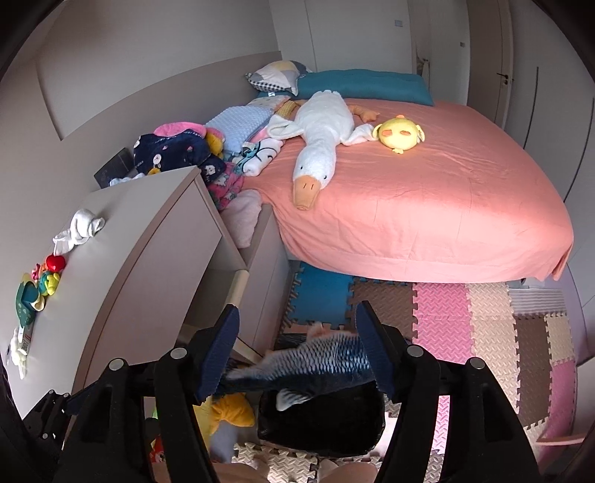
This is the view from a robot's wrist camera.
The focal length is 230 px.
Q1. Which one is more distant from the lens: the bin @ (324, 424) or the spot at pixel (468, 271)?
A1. The more distant is the spot at pixel (468, 271).

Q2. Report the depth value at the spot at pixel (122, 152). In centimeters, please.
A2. It's about 58.2 centimeters away.

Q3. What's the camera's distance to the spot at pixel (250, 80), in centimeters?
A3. Somewhere near 135.8 centimeters.

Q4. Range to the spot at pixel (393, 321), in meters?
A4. Roughly 0.847 meters from the viewpoint.

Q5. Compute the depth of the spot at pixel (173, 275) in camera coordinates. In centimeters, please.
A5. It's roughly 34.4 centimeters from the lens.

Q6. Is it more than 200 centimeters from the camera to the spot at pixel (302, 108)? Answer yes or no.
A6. no

